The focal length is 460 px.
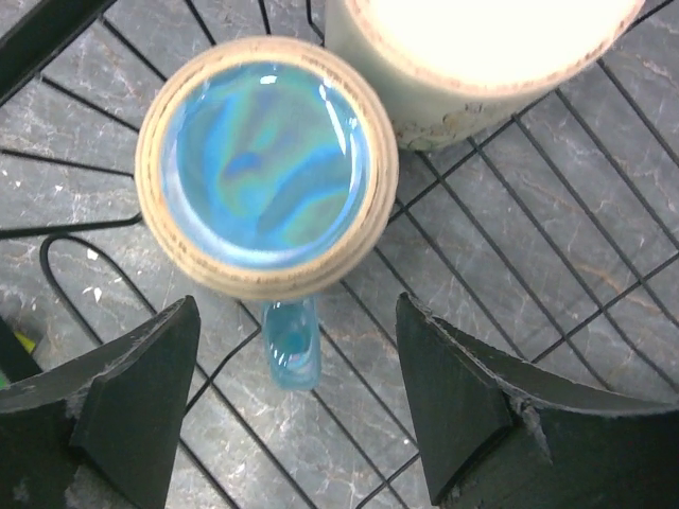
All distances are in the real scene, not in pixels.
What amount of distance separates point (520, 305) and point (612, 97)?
0.14m

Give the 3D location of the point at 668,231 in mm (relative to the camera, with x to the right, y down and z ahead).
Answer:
(180, -12, 266)

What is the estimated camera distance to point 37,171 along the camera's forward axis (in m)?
0.27

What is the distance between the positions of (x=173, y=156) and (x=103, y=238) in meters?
0.17

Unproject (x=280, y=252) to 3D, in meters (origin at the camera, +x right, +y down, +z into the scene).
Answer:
(-0.018, 0.000, 0.139)

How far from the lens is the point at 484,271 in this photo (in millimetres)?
285

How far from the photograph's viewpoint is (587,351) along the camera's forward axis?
0.955 ft

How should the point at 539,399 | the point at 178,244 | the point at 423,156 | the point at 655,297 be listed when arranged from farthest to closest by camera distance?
1. the point at 655,297
2. the point at 423,156
3. the point at 178,244
4. the point at 539,399

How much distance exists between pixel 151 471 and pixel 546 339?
9.98 inches

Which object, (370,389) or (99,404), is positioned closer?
(99,404)

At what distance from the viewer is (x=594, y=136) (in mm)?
283

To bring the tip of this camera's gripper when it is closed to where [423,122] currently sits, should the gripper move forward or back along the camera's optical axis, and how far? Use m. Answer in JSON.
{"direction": "forward", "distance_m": 0.037}

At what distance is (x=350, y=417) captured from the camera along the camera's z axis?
0.937 feet

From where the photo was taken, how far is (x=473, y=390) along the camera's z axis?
0.08 metres

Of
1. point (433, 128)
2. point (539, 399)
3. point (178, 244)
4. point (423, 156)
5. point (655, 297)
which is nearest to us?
point (539, 399)

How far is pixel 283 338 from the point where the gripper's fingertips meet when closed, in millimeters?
66

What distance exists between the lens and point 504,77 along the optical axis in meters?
0.15

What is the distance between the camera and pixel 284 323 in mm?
209

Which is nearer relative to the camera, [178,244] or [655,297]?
[178,244]

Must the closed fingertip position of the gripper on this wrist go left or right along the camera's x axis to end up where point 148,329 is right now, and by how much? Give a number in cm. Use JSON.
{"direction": "left", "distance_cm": 3.2}

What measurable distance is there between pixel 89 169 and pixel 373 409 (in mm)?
231

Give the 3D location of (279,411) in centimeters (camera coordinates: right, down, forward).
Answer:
(-3.8, 9.9, 28.4)

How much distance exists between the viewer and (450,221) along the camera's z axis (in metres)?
0.28

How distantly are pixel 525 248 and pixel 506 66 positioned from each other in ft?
0.53

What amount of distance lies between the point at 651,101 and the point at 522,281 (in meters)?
0.13

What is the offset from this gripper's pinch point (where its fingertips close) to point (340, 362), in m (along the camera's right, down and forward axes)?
(0.014, 0.049, 0.134)

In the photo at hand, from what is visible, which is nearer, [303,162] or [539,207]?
[303,162]
